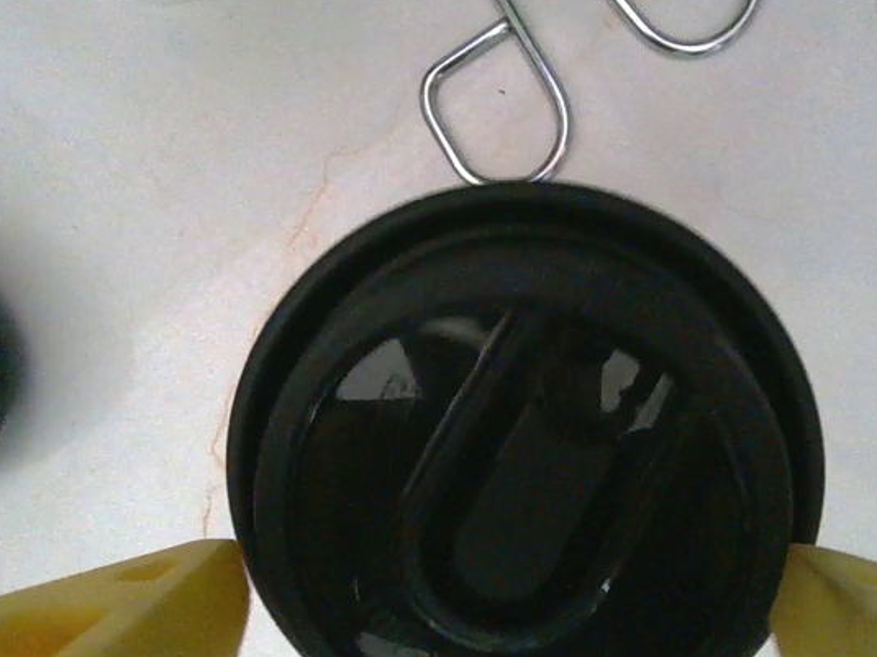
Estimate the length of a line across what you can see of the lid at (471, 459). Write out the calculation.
True size ≈ 8.5 cm
Edge pixels: (227, 459), (823, 459)
Size in pixels = 823 − 227 = 596 px
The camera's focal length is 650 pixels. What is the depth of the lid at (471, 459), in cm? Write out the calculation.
Depth = focal length × true size ÷ size in pixels = 650 × 8.5 ÷ 596 = 9.3 cm
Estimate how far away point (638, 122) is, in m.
0.191
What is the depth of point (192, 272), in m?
0.205
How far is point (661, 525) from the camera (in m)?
0.084
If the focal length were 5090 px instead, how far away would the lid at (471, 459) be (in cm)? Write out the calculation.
Depth = focal length × true size ÷ size in pixels = 5090 × 8.5 ÷ 596 = 72.6 cm
